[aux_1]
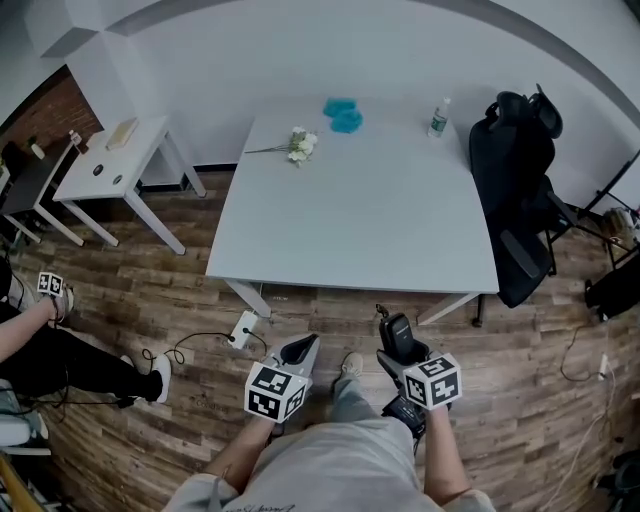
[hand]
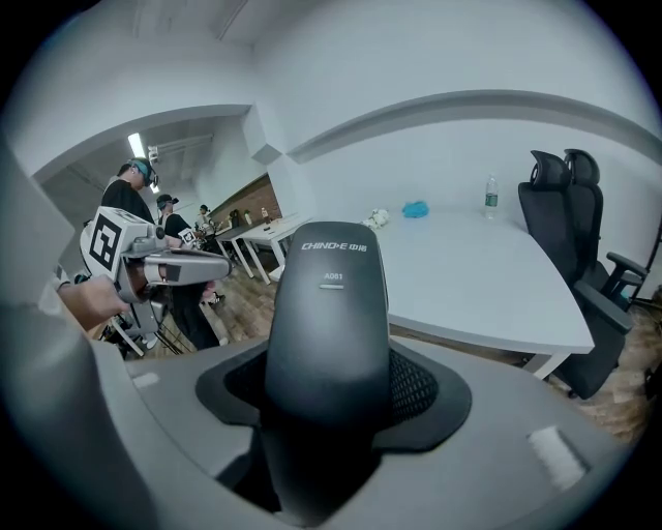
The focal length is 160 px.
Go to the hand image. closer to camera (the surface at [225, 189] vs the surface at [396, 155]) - the surface at [396, 155]
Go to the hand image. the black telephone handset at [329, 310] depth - 81 millimetres
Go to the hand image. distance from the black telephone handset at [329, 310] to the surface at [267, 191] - 2589 millimetres
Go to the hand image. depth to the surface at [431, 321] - 270 millimetres
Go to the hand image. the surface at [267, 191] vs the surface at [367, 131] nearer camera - the surface at [367, 131]
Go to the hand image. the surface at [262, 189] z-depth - 2240 millimetres
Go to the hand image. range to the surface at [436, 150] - 813 millimetres
